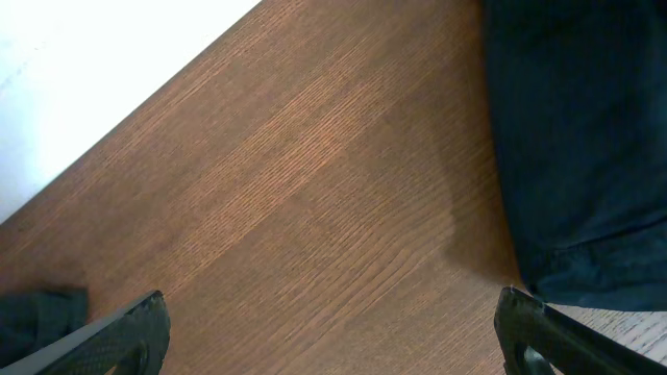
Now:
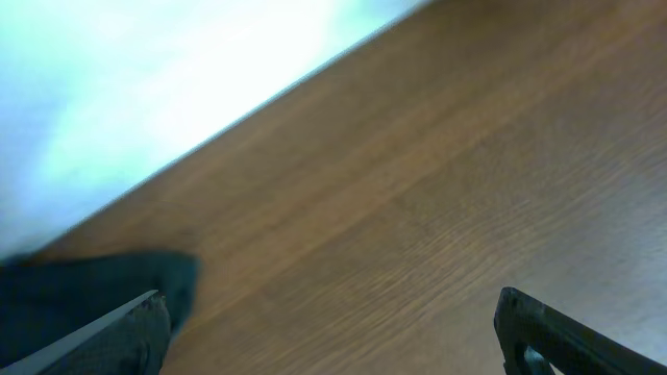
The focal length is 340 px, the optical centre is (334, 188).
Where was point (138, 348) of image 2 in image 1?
on the gripper
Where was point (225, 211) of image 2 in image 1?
[110, 234]
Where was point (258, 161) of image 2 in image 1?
[140, 173]
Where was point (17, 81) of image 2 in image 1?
out of view
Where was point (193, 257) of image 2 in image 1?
[82, 289]
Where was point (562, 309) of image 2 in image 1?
[485, 299]
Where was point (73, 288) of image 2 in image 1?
out of view
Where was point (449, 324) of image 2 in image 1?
[364, 330]
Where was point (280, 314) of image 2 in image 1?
[182, 339]
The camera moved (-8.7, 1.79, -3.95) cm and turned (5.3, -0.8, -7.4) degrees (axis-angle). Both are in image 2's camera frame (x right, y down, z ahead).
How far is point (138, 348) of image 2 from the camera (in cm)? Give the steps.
In image 1: it moves with the camera, so can't triangulate
Depth ≈ 8.1 cm
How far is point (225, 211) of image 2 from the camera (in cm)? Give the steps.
In image 1: (110, 234)
Lens distortion: small
Corrected for the turn = (110, 234) rotated by (-5.3, 0.8, 7.4) degrees = (108, 237)
Parallax in x = 108 - 225 = -117 px
Pixels from centre = 108 - 334 = -226 px
Depth = (focal length · move right - pixels from centre · move ahead) / parallax = (340 · (-8.7) - (-226) · (-3.95)) / (-117) = (-2958 - 892.7) / (-117) = -3850.7 / (-117) = 32.9 cm
